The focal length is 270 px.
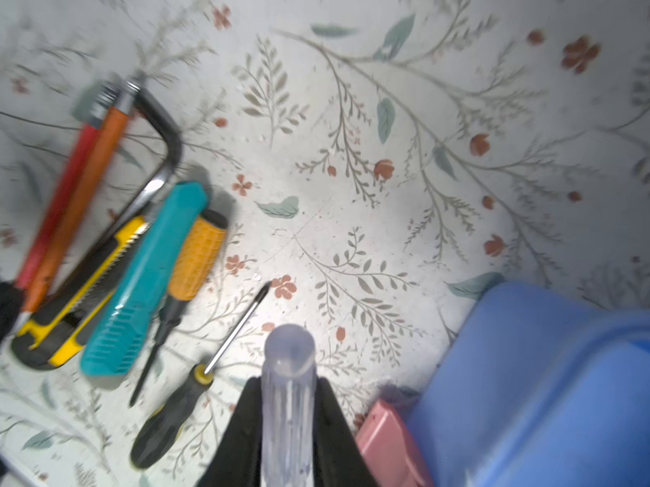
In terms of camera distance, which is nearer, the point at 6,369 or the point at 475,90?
the point at 475,90

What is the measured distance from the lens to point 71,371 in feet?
0.638

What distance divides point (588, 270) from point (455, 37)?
0.145 m

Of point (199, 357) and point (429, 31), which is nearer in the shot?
point (429, 31)

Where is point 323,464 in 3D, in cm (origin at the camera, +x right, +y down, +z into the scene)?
(-0.1, 4.3, 5.8)

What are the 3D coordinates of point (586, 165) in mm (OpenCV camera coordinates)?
(141, -40, 170)

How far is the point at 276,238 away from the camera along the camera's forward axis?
17.7 centimetres

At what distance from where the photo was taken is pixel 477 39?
0.158 m

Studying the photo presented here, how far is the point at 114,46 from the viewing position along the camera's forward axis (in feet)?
0.511

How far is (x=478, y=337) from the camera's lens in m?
0.166

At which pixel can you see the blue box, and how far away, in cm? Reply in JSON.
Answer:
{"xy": [545, 379], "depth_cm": 11.8}

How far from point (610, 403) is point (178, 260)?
204 millimetres

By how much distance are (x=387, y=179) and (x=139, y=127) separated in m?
0.163

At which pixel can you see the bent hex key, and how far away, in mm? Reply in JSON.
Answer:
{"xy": [175, 145], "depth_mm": 163}

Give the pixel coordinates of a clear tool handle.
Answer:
(288, 359)

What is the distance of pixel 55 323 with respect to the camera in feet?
0.551

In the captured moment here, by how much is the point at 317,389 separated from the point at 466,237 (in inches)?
5.39

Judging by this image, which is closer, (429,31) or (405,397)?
(429,31)

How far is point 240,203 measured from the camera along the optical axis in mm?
173

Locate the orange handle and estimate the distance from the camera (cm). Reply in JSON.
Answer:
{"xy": [200, 252], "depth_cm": 15.7}

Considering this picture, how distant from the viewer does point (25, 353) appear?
170 millimetres

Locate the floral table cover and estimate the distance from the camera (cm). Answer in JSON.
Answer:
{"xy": [377, 189], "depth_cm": 17.1}
